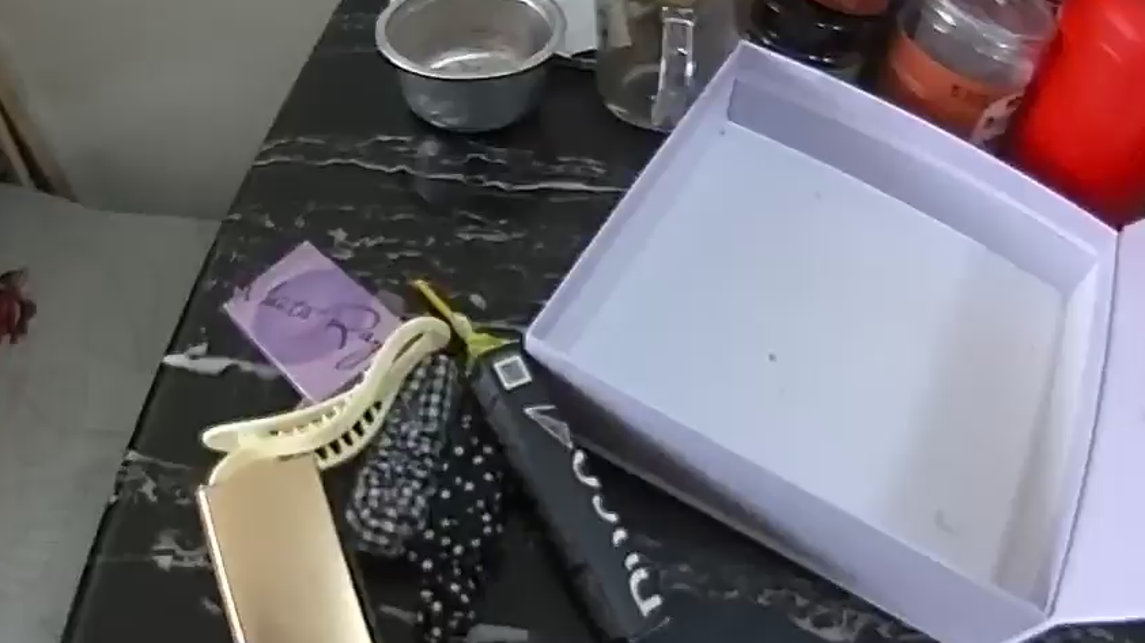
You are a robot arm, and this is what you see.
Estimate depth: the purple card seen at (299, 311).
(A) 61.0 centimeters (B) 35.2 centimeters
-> (B)
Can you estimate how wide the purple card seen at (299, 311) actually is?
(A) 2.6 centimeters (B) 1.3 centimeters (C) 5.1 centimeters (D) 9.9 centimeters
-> (C)
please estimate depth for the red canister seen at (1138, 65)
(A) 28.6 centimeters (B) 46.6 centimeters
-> (A)
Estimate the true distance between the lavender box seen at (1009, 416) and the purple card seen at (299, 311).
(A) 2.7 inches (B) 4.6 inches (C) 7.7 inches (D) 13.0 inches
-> (D)
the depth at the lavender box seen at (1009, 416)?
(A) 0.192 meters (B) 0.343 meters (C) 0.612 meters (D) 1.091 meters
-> (B)
